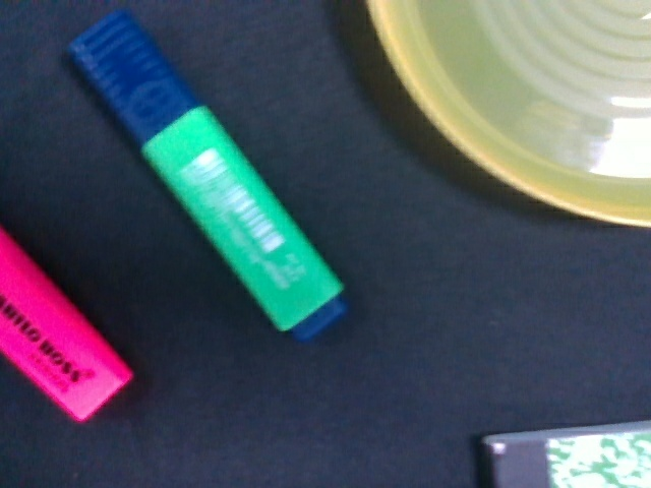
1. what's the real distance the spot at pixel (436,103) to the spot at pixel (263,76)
about 59 millimetres
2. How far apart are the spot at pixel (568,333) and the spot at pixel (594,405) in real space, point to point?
about 25 millimetres
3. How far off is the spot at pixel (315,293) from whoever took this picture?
about 197 millimetres
